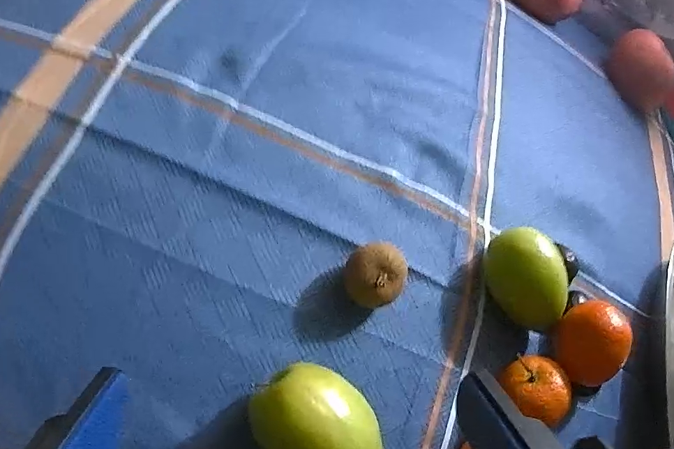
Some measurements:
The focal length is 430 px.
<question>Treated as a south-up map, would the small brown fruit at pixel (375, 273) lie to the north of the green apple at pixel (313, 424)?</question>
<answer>No</answer>
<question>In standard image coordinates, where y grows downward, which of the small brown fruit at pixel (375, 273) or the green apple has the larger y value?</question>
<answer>The green apple</answer>
